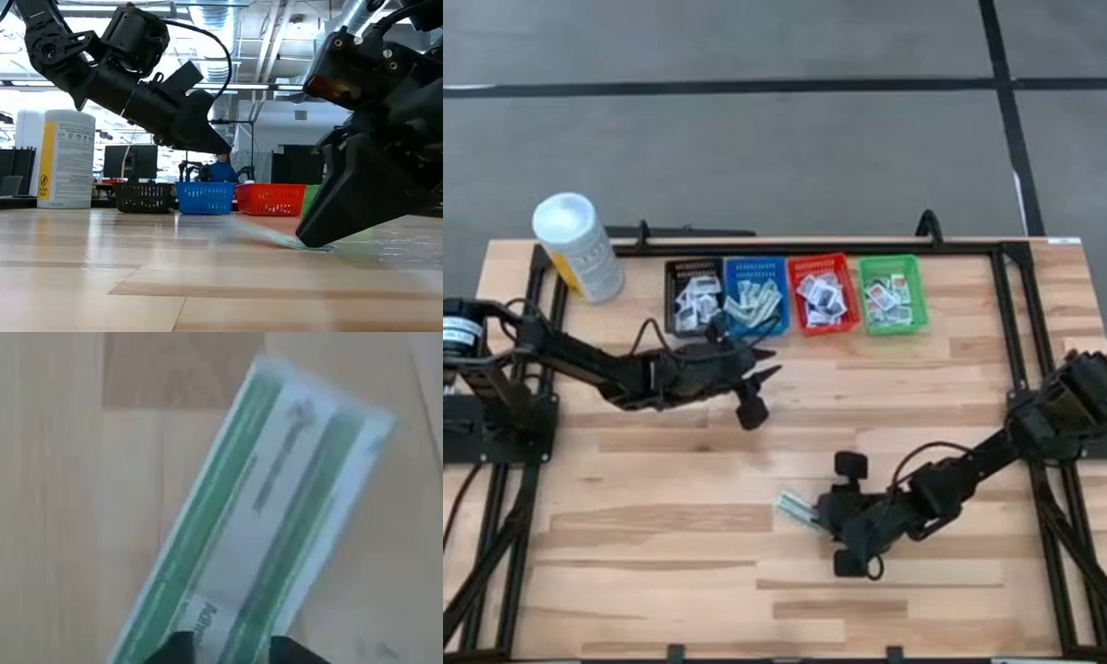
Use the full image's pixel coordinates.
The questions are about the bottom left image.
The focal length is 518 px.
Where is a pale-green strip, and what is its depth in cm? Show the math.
Pixel: (249, 532)
Edges: (171, 533), (304, 599)
Span in the image = √((304 − 171)² + (599 − 533)²) = 148 px
True span ≈ 2.5 cm
Depth = focal length × true span / span in the image = 518 × 2.5 / 148 = 8.8 cm
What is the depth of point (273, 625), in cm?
8.5
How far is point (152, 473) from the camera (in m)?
0.09
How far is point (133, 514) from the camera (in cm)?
8.7
